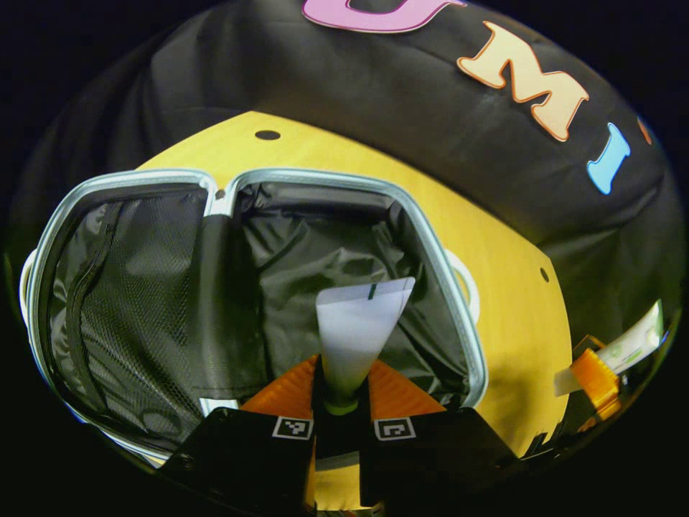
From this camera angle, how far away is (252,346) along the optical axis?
5.82 inches

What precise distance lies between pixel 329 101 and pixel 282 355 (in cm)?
54.0

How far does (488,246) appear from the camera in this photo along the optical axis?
0.446 meters

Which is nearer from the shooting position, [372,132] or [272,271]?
[272,271]

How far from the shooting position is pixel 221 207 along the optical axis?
17.1 cm

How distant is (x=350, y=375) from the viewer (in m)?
0.101

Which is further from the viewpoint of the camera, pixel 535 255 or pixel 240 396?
pixel 535 255

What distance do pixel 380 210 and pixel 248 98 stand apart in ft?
1.644

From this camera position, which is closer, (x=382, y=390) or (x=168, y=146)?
(x=382, y=390)

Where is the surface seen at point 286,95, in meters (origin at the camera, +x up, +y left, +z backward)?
(0.432, 0.135, -0.395)

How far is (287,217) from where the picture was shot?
0.260m

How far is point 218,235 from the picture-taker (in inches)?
6.14

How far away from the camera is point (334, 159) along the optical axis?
1.362 ft

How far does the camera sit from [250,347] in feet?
0.476

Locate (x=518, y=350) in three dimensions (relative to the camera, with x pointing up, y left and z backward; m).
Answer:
(-0.194, -0.328, -0.306)

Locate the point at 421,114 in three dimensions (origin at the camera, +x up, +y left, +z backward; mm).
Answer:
(350, -164, -379)

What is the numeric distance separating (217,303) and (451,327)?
0.695 ft

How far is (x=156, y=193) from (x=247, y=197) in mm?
112

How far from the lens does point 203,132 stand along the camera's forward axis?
0.351 metres

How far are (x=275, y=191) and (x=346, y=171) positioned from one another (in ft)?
0.704

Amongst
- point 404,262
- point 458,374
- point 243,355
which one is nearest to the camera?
point 243,355

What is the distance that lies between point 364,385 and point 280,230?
203 millimetres

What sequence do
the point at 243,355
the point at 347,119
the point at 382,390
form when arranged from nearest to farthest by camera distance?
1. the point at 382,390
2. the point at 243,355
3. the point at 347,119
